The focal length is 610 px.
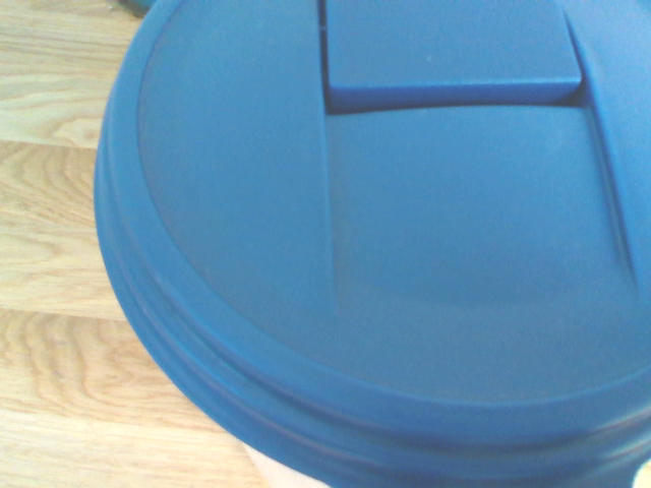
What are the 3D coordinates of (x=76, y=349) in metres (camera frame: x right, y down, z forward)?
(-0.122, 0.054, 0.304)

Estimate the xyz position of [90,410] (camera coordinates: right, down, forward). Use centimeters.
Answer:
(-11.1, 8.1, 29.2)

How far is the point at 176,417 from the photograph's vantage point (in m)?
0.292

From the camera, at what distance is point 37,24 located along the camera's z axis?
0.392 meters

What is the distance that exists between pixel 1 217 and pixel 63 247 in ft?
0.130

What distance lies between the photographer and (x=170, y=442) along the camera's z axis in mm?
287

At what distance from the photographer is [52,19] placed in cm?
39.4

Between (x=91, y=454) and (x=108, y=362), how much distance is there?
4.3cm

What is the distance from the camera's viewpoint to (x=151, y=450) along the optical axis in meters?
0.285

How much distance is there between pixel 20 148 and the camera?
0.352 metres

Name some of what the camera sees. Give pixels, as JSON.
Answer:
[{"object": "blue lid", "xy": [407, 203]}]

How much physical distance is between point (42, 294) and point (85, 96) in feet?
0.412

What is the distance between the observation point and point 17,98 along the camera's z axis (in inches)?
14.47

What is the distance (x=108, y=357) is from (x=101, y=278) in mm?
42

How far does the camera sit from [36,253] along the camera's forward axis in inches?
12.79
